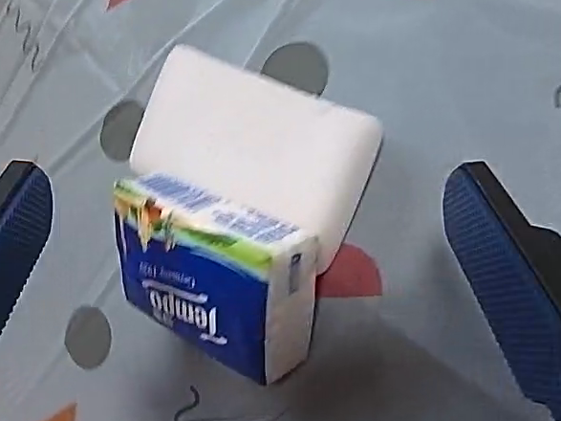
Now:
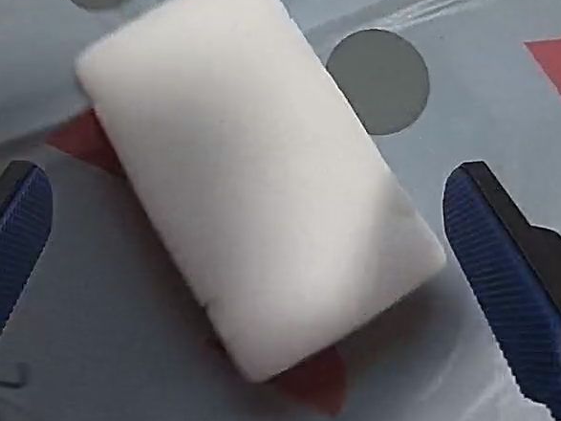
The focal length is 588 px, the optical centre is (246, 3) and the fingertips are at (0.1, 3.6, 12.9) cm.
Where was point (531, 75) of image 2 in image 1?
out of view
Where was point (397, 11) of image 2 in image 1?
[282, 27]
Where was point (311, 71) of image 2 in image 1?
[250, 81]
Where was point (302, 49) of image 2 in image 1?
[238, 73]
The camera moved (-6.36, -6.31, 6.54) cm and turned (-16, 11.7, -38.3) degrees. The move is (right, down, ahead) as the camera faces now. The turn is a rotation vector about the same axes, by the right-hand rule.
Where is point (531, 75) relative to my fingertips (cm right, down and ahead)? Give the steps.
In image 1: out of view, so can't triangulate
Estimated depth ≈ 16.0 cm
Right of the camera ≈ 8.5 cm
Down from the camera ≈ 2.1 cm
From the fingertips = (right, down, depth) − fingertips = (8.5, 2.1, 16.0) − (0.1, 3.6, 12.9) = (8.4, -1.5, 3.1) cm
Would closing now pinch that exact spot? no
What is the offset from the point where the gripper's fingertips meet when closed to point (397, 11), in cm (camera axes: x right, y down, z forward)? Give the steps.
In image 1: (282, 27)
Lens distortion: small
Corrected for the turn = (282, 27) rotated by (16, -11.7, 38.3) degrees = (200, -151)
Shift in x = 200 − 397 = -197 px
Pixels from centre = 200 − 246 = -46 px
Depth = (focal length × move right − pixels from centre × move ahead) / shift = (588 × (-6.36) − (-46) × 6.54) / (-197) = (-3739.68 − (-300.84)) / (-197) = -3438.84 / (-197) = 17.5 cm
Right of the camera = (x − centre x) × depth / focal length = (397 − 246) × 17.5 / 588 = 4.5 cm
Down from the camera = (y − centre y) × depth / focal length = (11 − 3) × 17.5 / 588 = 0.2 cm
From the fingertips = (right, down, depth) − fingertips = (4.5, 0.2, 17.5) − (0.1, 3.6, 12.9) = (4.4, -3.4, 4.6) cm
Would closing now pinch that exact spot? no
